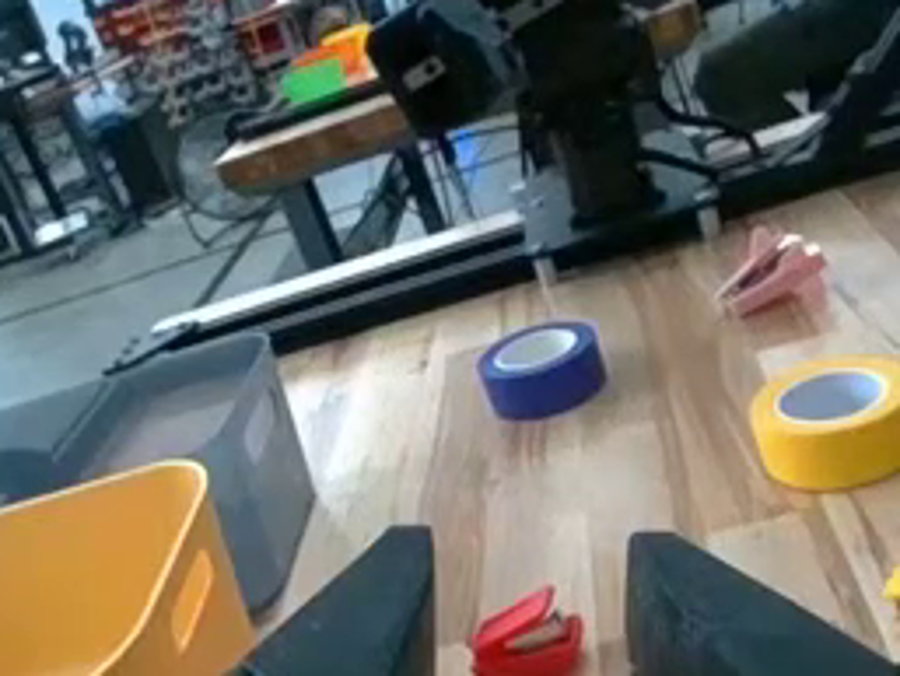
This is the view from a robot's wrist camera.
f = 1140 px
1. The blue tape roll near (544, 376): which way does the pink stapler remover near (786, 260) have to move to get there, right or left?
left
2. The blue tape roll near (544, 376) narrower than 15 centimetres?
Yes
3. Which way along the image's horizontal axis does the blue tape roll near (544, 376) need to go to meet the grey bin near (232, 418)? Reply with left or right.
left
4. Which vertical direction in the image is the grey bin near (232, 418) from the pink stapler remover near (786, 260)? Answer up or down.
down
5. Which direction on screen, down or up, brings the pink stapler remover near (786, 260) to the blue tape roll near (544, 376)?
down
